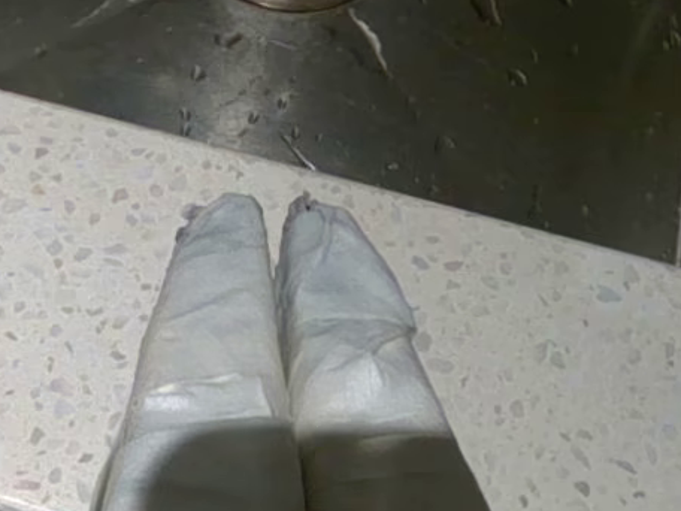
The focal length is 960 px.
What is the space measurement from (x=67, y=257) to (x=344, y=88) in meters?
0.336

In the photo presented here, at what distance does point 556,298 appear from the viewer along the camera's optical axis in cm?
23.9

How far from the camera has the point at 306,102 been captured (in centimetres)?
53.1

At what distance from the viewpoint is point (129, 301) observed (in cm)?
21.8

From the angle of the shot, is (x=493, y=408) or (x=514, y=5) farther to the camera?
(x=514, y=5)

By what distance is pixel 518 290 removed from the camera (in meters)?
0.238

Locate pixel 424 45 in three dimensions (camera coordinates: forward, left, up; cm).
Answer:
(55.8, -4.3, 11.6)

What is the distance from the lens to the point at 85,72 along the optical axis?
0.515 m

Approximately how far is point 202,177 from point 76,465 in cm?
7.7

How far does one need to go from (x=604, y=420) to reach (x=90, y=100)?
362mm

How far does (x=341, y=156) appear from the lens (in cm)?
52.0

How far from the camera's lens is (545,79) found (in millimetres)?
558

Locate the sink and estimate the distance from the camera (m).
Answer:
(262, 38), 0.544 m

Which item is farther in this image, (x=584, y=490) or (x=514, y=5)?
(x=514, y=5)

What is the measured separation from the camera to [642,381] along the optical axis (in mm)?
232

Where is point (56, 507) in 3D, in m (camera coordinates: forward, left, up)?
(0.196, 0.061, -0.053)

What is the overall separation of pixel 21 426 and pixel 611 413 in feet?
0.429
